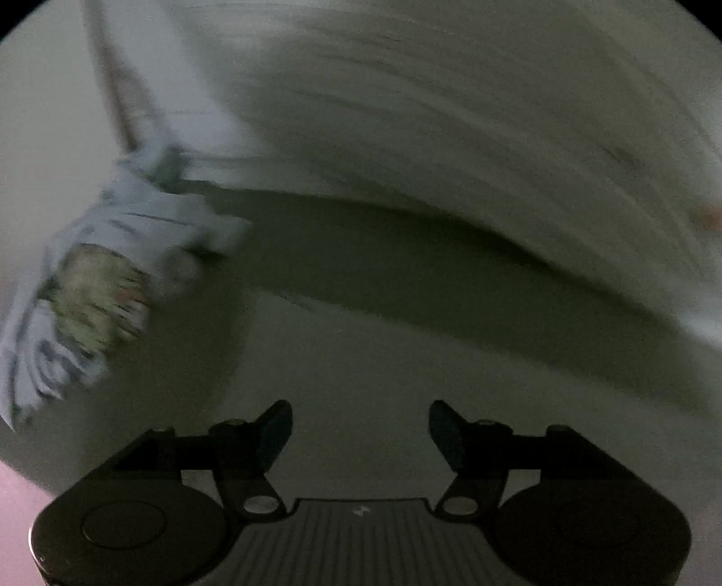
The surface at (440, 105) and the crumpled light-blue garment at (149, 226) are 26.9 cm apart.
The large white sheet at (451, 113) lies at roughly 23.5 cm from the camera.
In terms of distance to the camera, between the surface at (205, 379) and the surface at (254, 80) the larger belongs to the surface at (254, 80).
